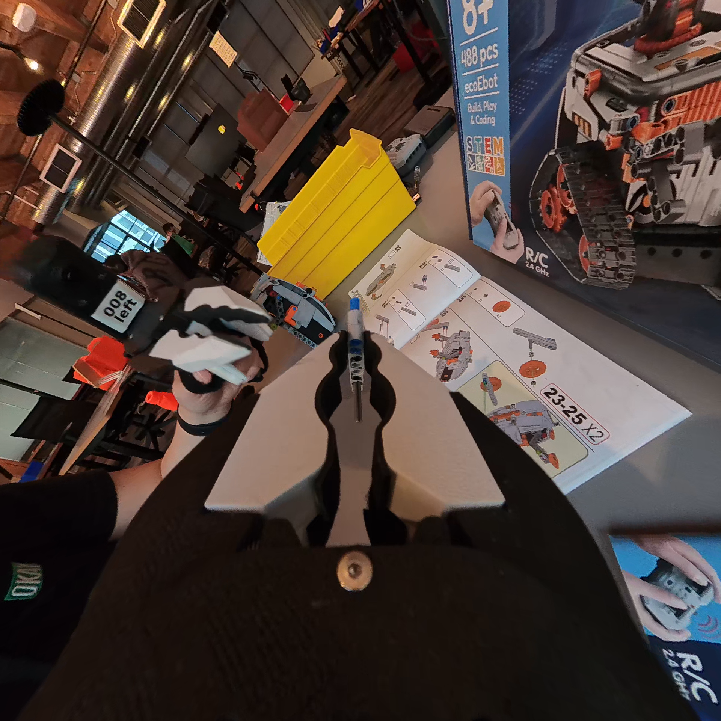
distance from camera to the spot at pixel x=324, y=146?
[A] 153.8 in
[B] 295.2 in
A

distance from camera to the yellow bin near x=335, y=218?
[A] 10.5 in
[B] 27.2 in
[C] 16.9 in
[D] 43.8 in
C

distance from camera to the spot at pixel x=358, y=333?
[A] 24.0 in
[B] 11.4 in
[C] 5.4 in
C

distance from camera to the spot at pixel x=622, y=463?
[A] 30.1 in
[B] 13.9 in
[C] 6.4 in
C

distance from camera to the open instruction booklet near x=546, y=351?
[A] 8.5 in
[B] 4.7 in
A

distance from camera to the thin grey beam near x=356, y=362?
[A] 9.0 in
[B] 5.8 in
B

